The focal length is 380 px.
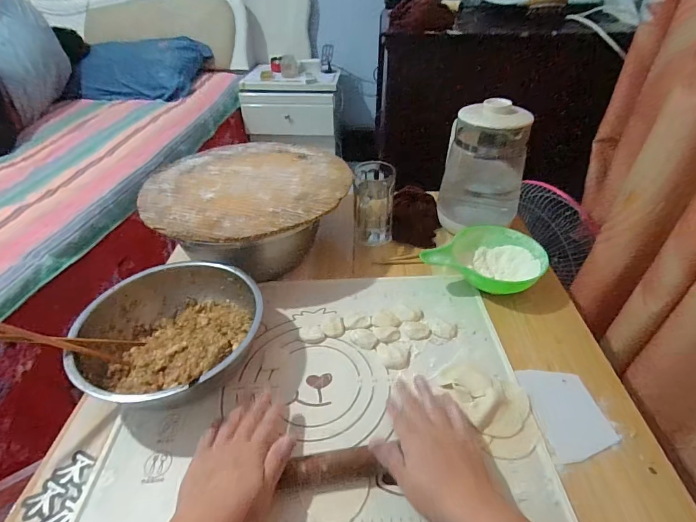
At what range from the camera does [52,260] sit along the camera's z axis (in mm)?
839

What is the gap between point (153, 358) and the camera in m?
0.494

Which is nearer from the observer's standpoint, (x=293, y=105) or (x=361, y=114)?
(x=293, y=105)

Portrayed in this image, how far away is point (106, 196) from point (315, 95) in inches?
41.19

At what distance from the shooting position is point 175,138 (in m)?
1.321

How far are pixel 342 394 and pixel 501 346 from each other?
235mm

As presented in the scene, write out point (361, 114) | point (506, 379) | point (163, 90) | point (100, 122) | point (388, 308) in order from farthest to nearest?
point (361, 114), point (163, 90), point (100, 122), point (388, 308), point (506, 379)

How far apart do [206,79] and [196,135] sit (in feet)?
1.958

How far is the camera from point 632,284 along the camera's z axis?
0.675 metres

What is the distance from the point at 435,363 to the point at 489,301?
15.6cm

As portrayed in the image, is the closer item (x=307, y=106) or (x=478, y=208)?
(x=478, y=208)

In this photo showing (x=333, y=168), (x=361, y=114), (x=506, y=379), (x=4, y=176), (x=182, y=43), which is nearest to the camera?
(x=506, y=379)

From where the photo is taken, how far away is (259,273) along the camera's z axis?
0.633 metres

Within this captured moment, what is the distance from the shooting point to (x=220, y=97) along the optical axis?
1683 millimetres

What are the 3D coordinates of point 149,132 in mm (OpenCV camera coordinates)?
(-670, -433, 1293)

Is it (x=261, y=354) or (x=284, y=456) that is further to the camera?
(x=261, y=354)

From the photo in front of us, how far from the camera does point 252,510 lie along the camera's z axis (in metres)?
0.344

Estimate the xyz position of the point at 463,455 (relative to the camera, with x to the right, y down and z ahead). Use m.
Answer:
(0.112, 0.188, 0.371)

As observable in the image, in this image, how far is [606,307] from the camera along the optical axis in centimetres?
72.6

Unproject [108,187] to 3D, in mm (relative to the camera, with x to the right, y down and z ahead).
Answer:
(-650, -198, 1040)

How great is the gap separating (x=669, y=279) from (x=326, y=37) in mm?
1857

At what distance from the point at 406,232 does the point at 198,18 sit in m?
1.768

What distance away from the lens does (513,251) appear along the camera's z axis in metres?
0.659
